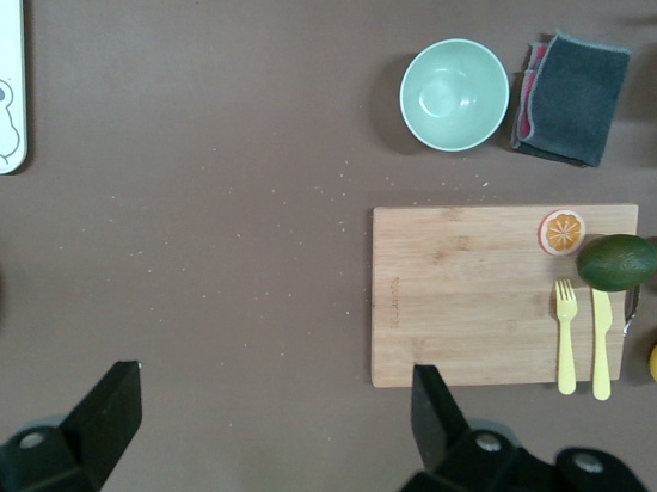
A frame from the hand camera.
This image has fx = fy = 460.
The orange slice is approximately 5.7 cm in width.
